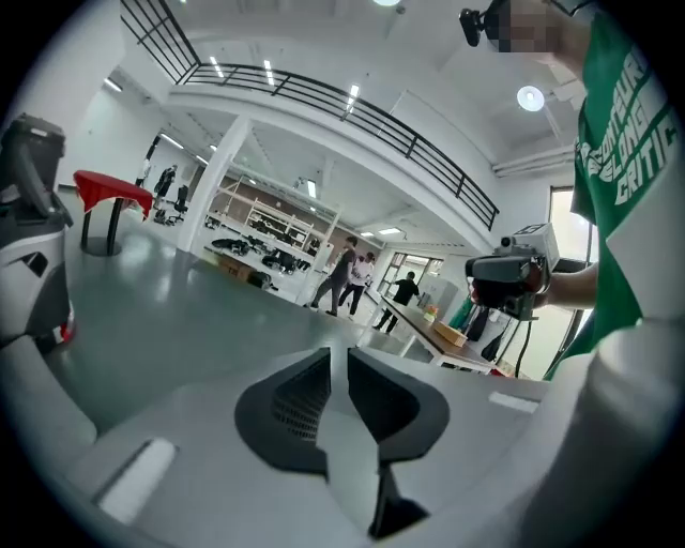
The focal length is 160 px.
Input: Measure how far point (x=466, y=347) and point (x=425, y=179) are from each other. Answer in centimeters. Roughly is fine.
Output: 234 centimeters
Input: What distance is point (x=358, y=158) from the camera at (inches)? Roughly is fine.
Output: 80 inches
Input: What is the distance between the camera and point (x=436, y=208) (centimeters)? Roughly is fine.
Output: 234 centimeters
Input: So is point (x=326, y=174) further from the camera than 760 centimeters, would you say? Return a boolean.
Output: false
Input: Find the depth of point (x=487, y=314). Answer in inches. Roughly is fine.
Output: 97 inches
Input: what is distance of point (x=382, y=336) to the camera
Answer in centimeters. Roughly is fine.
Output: 273 centimeters
